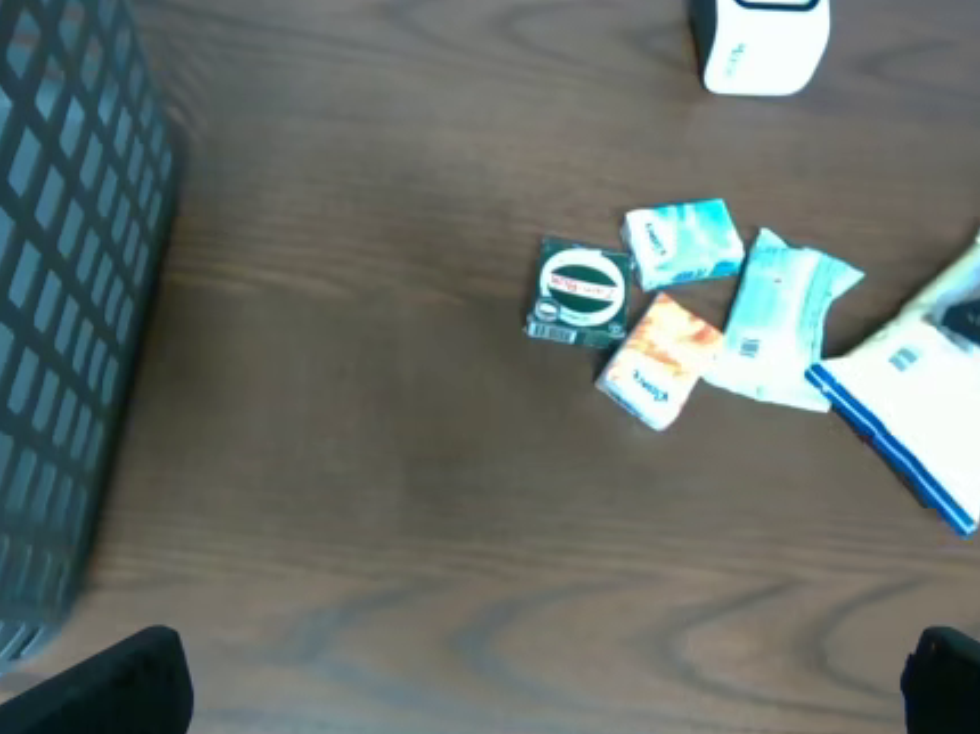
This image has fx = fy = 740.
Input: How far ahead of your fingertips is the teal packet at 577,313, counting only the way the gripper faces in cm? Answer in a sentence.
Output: The remaining forward travel before the fingers are even with the teal packet at 577,313 is 38.2 centimetres.
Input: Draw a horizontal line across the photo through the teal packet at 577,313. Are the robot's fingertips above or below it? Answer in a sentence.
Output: In the photo, the robot's fingertips are below the teal packet at 577,313.
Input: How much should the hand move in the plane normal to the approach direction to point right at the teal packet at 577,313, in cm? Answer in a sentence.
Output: In the end effector's frame, pointing the fingers straight at the teal packet at 577,313 calls for a shift of 2.3 centimetres right and 8.1 centimetres down.
